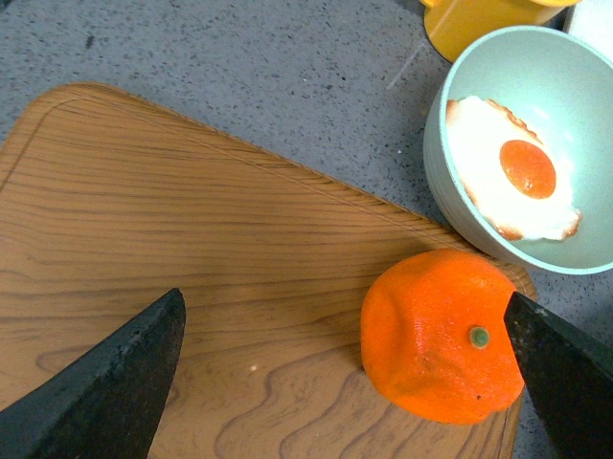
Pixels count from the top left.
In this image, the depth of the surface at (304, 51) is roughly 234mm.
Of the surface at (263, 197) and the bumpy round bright orange fruit at (436, 335), the lower depth value goes to the bumpy round bright orange fruit at (436, 335).
The range from the camera to the surface at (143, 235) is 180mm.
The surface at (211, 400) is more remote from the camera than the surface at (473, 360) by 31mm.
The distance between the camera and the surface at (446, 441) comes out to 194mm.
